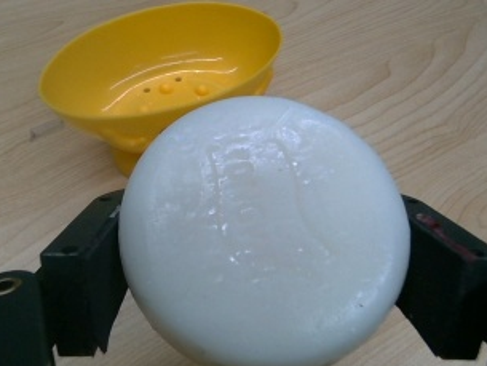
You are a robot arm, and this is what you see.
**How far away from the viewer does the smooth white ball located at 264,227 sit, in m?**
0.064

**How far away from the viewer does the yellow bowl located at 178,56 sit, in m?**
0.205

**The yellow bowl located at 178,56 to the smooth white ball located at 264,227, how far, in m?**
0.169

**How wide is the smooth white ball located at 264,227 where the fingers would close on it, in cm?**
5.5

